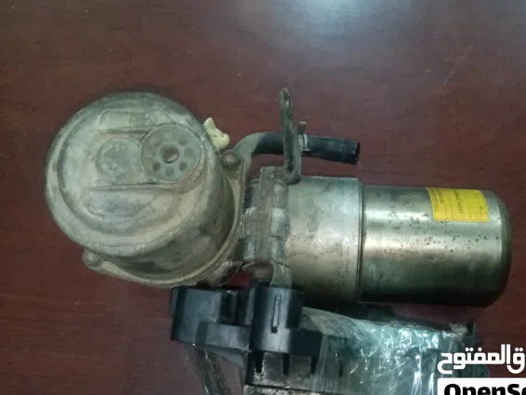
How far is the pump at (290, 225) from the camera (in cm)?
33.7
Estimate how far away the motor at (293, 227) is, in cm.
33.7
